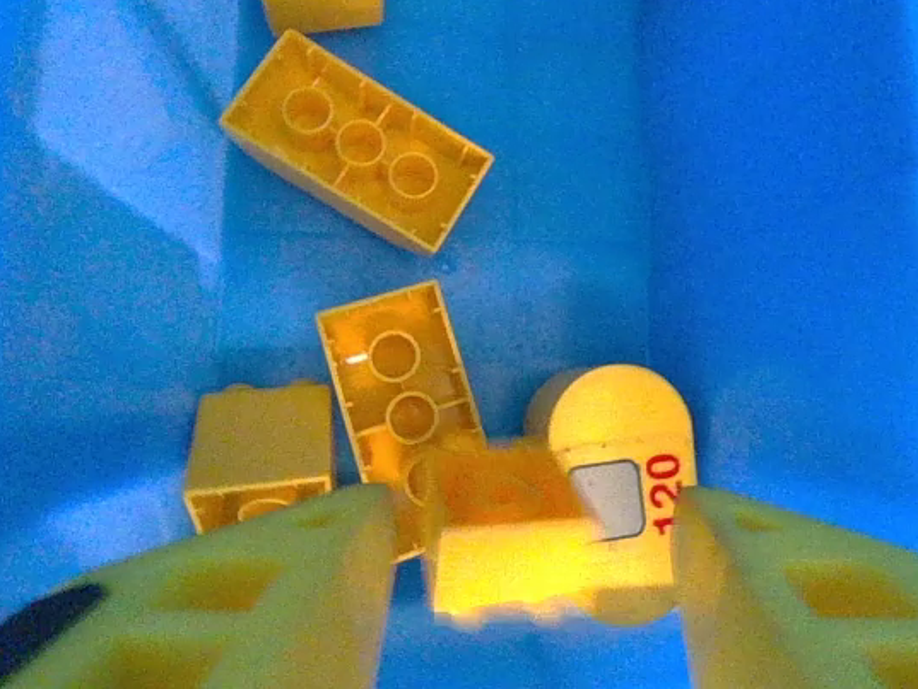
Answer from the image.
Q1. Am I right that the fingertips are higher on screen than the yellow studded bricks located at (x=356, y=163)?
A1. No.

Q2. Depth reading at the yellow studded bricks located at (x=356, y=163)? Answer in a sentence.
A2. The yellow studded bricks located at (x=356, y=163) sits about 0.174 metres away.

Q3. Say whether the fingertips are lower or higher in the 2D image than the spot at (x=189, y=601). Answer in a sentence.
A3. The fingertips are higher in the 2D image.

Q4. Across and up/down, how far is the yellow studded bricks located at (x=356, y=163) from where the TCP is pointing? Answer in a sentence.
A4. Go 0.047 metres left and 0.020 metres up.

